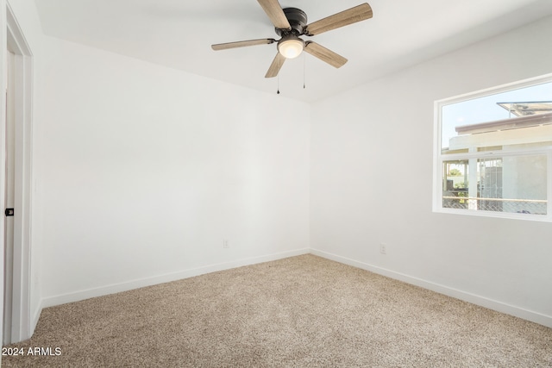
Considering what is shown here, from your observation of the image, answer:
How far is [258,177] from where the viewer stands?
3.79m

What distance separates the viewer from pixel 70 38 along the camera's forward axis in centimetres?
245

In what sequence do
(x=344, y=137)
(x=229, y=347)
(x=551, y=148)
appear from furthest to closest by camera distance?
(x=344, y=137)
(x=551, y=148)
(x=229, y=347)

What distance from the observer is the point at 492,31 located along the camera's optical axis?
231cm

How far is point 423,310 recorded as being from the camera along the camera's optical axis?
2.37m

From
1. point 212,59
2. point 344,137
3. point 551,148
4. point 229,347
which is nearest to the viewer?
point 229,347

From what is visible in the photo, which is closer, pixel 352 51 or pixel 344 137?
pixel 352 51

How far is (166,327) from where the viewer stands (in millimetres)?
2090

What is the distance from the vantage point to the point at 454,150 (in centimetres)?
281

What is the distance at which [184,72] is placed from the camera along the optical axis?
3143 mm

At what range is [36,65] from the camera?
2.12 m

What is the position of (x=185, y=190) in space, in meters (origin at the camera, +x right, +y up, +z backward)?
(-1.10, -0.07, -3.17)

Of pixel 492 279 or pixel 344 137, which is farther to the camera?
pixel 344 137

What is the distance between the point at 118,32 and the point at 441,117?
3.32m

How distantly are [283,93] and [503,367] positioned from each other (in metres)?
3.59

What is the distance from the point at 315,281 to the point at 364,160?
65.7 inches

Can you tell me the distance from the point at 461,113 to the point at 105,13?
3.43 metres

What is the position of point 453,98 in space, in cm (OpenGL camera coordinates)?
(184, 89, -273)

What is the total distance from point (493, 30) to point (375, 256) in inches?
101

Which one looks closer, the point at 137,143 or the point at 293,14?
the point at 293,14

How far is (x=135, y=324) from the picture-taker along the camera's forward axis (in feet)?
6.98

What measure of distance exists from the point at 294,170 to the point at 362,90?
1494mm

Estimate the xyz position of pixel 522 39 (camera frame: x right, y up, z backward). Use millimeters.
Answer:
(2093, 1232, -2238)
